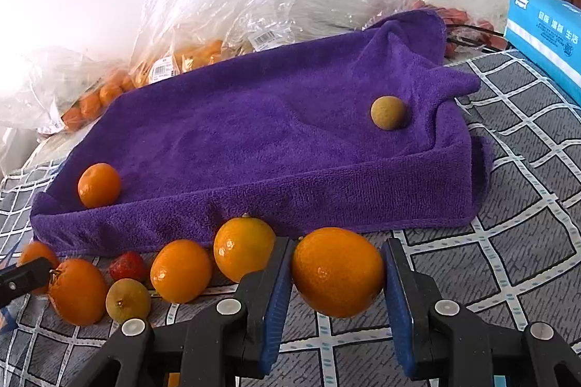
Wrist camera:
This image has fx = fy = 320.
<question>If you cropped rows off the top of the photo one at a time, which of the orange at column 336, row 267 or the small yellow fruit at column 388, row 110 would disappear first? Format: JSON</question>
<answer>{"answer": "the small yellow fruit"}</answer>
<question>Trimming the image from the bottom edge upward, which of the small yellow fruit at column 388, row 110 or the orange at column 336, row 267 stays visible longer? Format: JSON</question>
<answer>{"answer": "the small yellow fruit"}</answer>
